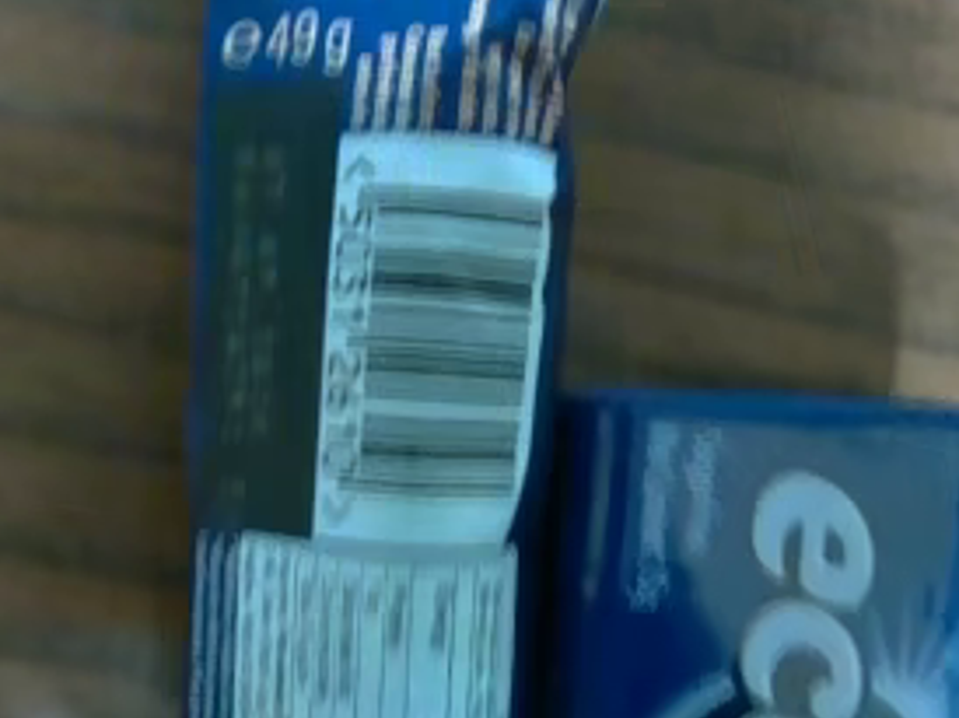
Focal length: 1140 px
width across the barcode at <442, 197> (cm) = 1.6
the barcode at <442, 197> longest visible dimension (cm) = 3.0
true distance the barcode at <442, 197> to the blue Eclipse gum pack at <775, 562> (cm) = 4.1
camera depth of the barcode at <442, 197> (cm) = 8.4
